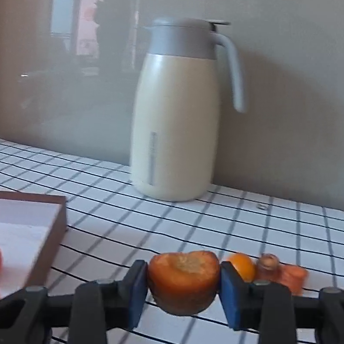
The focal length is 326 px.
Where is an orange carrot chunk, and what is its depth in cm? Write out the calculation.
Position in the image: (184, 281)
Edge pixels: (183, 252), (183, 316)
Apparent span = 316 - 252 = 64 px
Physical span ≈ 2.8 cm
Depth = focal length · physical span / apparent span = 326 · 2.8 / 64 = 14.3 cm
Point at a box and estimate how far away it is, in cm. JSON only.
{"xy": [48, 240], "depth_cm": 31.1}
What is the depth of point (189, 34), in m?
0.415
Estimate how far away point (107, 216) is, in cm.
44.4
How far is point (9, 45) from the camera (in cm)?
64.3
